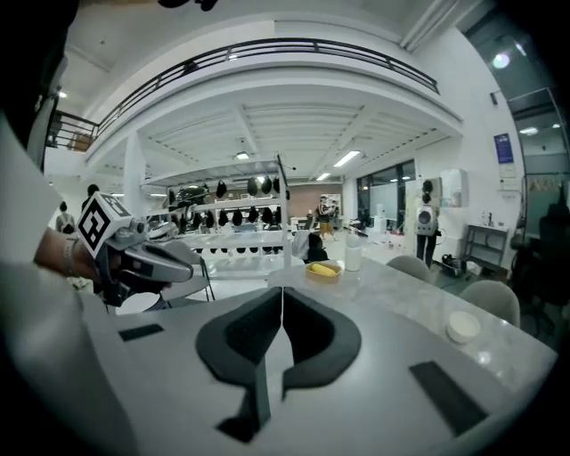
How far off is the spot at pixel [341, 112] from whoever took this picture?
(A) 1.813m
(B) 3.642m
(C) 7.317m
A
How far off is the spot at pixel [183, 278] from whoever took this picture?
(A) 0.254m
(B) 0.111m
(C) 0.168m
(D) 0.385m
C
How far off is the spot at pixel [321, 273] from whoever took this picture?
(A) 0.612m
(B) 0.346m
A
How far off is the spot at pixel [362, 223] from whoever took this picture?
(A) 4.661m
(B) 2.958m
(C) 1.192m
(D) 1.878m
A
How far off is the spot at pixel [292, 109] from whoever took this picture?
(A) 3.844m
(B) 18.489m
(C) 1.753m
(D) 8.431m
C
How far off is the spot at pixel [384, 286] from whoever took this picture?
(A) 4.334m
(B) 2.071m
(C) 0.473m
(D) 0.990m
C
